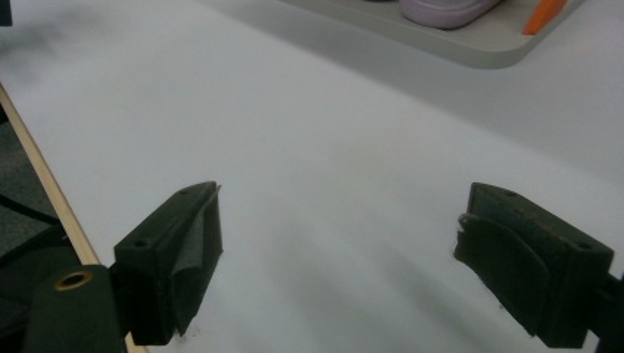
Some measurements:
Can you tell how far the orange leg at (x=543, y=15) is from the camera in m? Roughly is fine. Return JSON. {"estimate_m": 0.19}
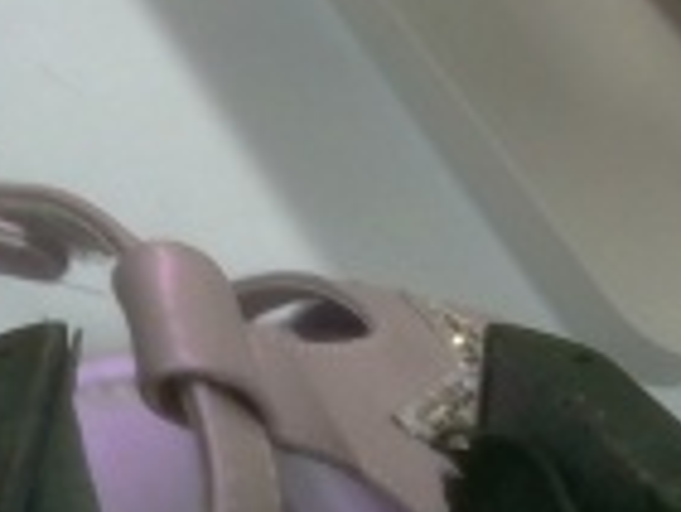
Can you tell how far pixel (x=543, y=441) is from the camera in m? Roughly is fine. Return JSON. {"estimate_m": 0.09}
